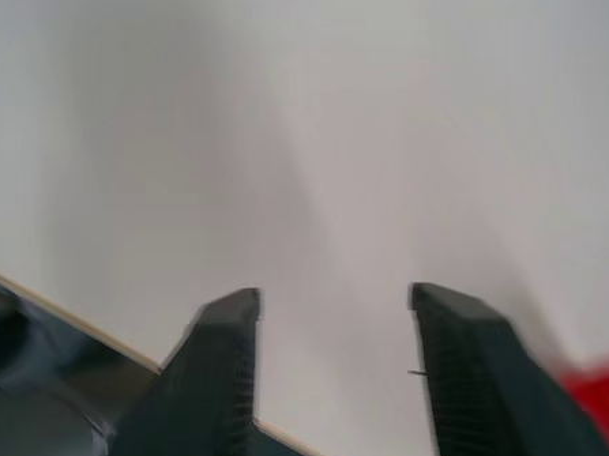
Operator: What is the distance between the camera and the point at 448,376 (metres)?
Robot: 0.079 metres.
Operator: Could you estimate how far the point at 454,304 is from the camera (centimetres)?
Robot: 8.2 centimetres.
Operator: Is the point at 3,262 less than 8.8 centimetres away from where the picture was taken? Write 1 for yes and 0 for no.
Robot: 0
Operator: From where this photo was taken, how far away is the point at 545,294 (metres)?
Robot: 0.164 metres.
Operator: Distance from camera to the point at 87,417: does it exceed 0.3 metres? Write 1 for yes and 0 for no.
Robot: 1
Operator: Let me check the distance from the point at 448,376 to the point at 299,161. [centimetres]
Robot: 12.5 centimetres.
